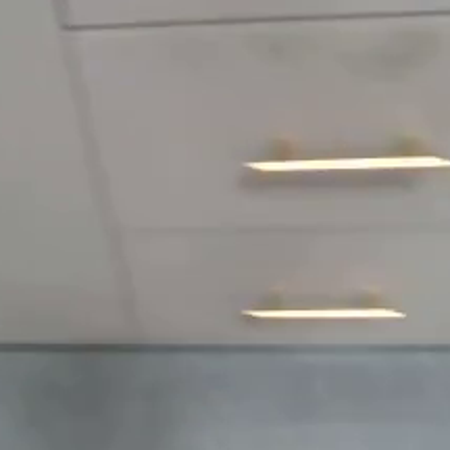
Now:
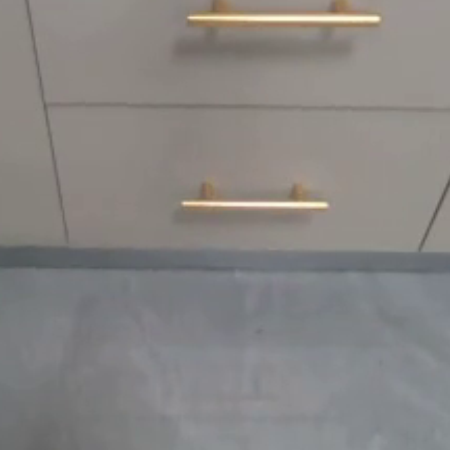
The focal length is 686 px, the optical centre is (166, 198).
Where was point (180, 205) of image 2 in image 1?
[248, 307]
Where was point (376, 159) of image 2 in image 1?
[446, 264]
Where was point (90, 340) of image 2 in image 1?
[164, 433]
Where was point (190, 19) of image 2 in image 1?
[257, 161]
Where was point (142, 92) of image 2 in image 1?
[210, 218]
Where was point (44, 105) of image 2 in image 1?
[115, 231]
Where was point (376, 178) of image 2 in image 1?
[446, 279]
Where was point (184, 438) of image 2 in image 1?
out of view
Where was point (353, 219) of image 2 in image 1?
[423, 314]
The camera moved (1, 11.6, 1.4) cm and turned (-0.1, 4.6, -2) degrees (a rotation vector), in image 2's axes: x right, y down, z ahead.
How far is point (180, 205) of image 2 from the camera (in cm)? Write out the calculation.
In image 1: (248, 307)
Lens distortion: small
With the camera's turn undone = (248, 307) rotated by (0.1, -4.6, 2) degrees = (189, 307)
Shift in y = 307 - 205 = 102 px
Pixels from centre = 307 - 198 = 109 px
Depth = (focal length · move down - pixels from centre · move ahead) / shift = (686 · 11.6 - 109 · 1.4) / 102 = (7957.6 - 152.6) / 102 = 7805 / 102 = 76.5 cm
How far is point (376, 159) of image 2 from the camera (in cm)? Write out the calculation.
In image 1: (446, 264)
Lens distortion: small
With the camera's turn undone = (446, 264) rotated by (0.1, -4.6, 2) degrees = (381, 269)
Shift in y = 269 - 159 = 110 px
Pixels from centre = 269 - 198 = 71 px
Depth = (focal length · move down - pixels from centre · move ahead) / shift = (686 · 11.6 - 71 · 1.4) / 110 = (7957.6 - 99.4) / 110 = 7858.2 / 110 = 71.4 cm
